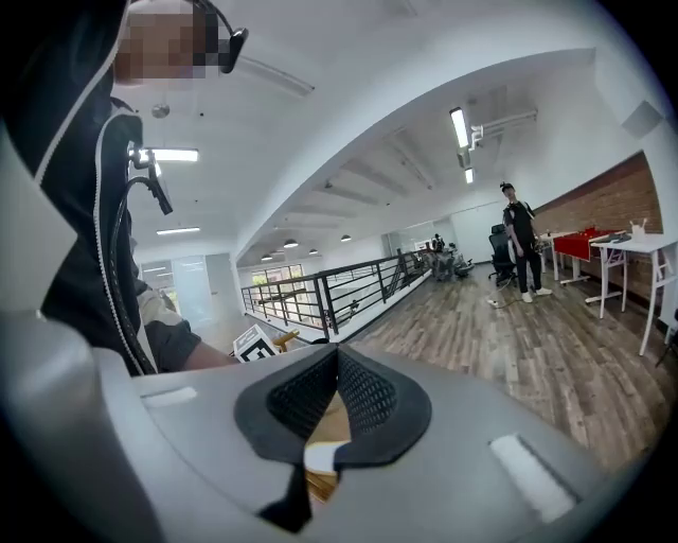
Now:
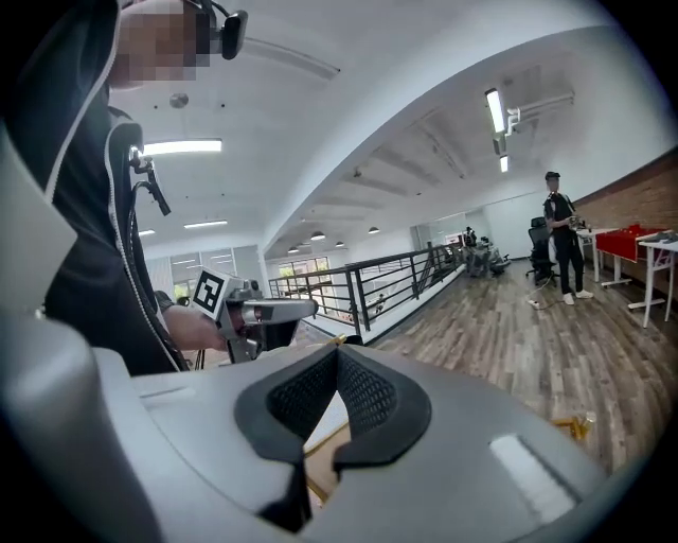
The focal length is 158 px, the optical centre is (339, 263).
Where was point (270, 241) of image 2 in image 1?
[243, 248]
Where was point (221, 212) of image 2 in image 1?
[194, 219]
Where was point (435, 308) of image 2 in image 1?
[401, 310]
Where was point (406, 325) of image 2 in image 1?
[372, 327]
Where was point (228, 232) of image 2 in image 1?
[200, 240]
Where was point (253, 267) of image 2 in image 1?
[225, 275]
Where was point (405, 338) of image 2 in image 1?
[371, 340]
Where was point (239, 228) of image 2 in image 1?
[212, 235]
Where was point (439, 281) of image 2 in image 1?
[406, 286]
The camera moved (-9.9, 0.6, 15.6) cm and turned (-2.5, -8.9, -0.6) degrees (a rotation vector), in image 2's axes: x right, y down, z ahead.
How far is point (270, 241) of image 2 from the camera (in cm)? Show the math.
Match in image 1: (243, 248)
Lens distortion: too large to triangulate
Estimated depth ≈ 448.9 cm
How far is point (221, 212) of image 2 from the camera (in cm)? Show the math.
Match in image 1: (194, 219)
Lens distortion: too large to triangulate
Estimated depth ≈ 456.5 cm
